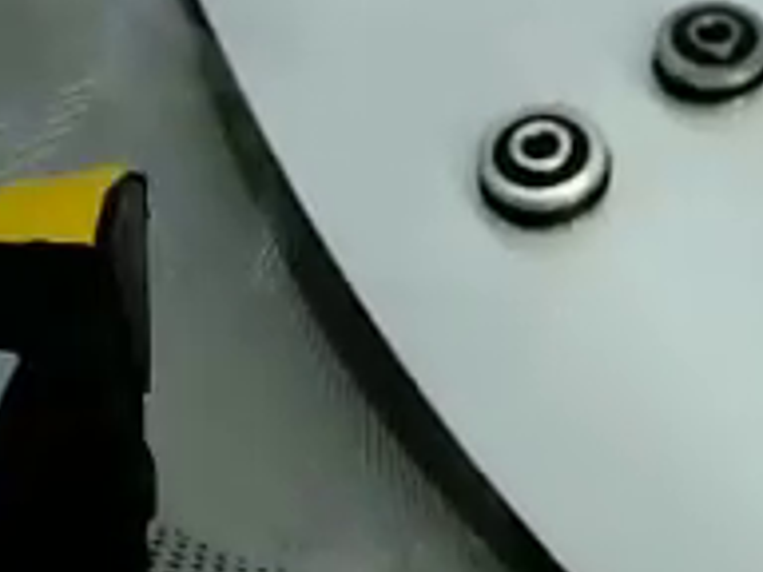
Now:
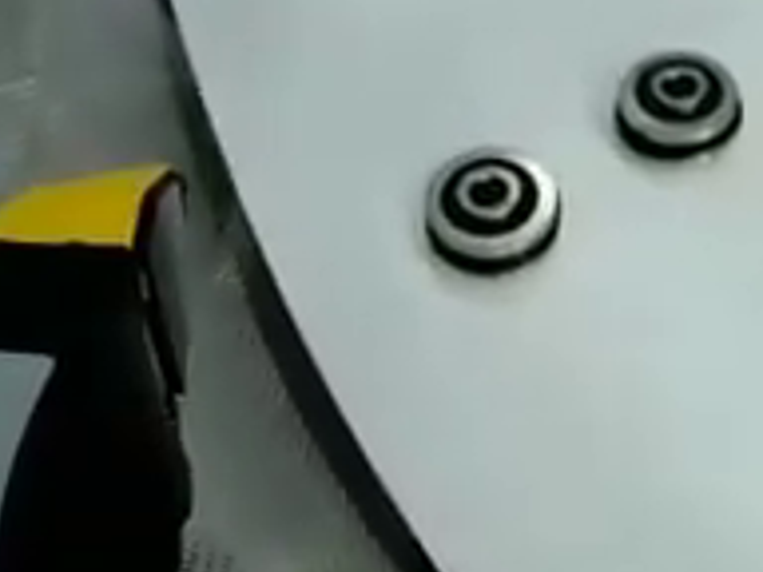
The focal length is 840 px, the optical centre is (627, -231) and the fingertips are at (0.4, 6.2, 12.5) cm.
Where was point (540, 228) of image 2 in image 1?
[591, 179]
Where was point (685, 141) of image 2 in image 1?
[723, 84]
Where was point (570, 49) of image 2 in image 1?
[598, 12]
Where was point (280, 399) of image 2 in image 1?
[334, 376]
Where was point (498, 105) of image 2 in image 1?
[538, 65]
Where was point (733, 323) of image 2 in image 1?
out of view
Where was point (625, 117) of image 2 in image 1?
[664, 65]
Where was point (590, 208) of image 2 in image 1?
[637, 158]
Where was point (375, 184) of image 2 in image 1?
[427, 146]
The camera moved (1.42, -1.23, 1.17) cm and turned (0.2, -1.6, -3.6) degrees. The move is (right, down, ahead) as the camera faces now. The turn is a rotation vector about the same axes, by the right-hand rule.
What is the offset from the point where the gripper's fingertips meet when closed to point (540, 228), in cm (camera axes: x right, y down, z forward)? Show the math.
Same point in image 1: (591, 179)
Lens distortion: too large to triangulate
Depth ≈ 22.7 cm
Right of the camera ≈ -2.7 cm
Down from the camera ≈ 13.9 cm
From the fingertips = (right, down, depth) - fingertips = (-2.7, 13.9, 22.7) - (0.4, 6.2, 12.5) = (-3.1, 7.7, 10.2) cm
If I closed now, would that point be between the fingertips? no
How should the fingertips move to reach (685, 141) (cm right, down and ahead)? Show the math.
Same point in image 1: (723, 84)
Lens distortion: too large to triangulate
Depth ≈ 26.2 cm
Right of the camera ≈ 1.9 cm
Down from the camera ≈ 12.5 cm
From the fingertips = (right, down, depth) - fingertips = (1.9, 12.5, 26.2) - (0.4, 6.2, 12.5) = (1.5, 6.3, 13.7) cm
If I closed now, would that point be between the fingertips? no
